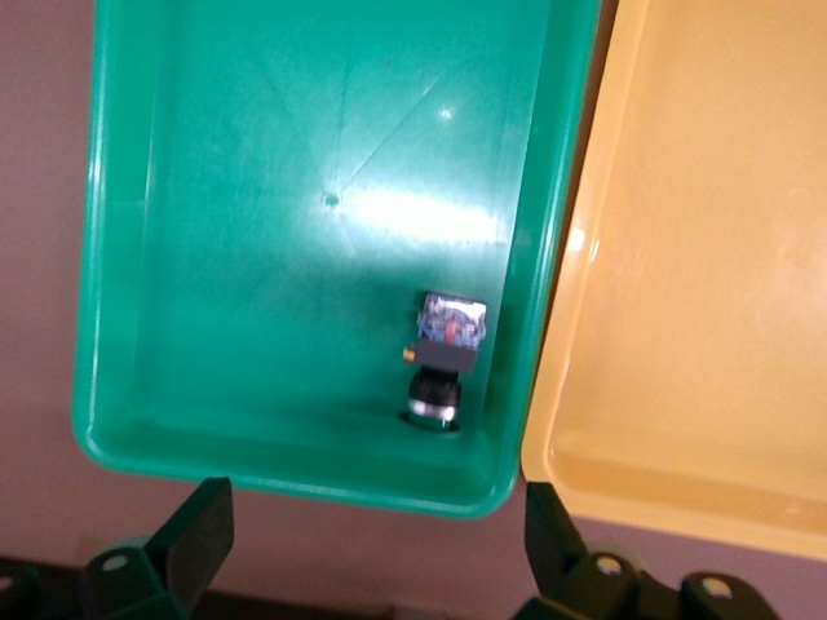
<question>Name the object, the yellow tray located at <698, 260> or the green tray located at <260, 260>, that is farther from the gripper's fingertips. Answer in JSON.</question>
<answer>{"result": "yellow tray"}</answer>
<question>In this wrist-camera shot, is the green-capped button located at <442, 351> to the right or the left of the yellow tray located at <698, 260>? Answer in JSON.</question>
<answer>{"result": "left"}</answer>
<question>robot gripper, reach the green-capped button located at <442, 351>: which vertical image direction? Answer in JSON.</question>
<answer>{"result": "up"}</answer>
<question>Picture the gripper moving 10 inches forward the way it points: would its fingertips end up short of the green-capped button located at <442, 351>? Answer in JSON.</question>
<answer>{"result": false}</answer>
